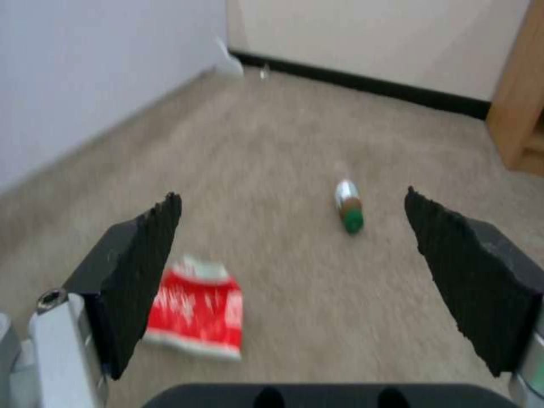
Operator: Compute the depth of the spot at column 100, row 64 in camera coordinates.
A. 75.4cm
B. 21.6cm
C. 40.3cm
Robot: A. 75.4cm
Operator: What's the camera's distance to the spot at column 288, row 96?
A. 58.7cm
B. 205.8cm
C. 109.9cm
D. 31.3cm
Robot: C. 109.9cm
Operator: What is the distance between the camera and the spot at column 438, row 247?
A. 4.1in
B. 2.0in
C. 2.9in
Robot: A. 4.1in
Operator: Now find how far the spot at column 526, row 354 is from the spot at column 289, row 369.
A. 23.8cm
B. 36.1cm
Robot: B. 36.1cm
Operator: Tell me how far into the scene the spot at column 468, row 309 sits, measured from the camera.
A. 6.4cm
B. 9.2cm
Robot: B. 9.2cm
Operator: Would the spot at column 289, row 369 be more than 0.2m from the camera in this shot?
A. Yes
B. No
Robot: A. Yes
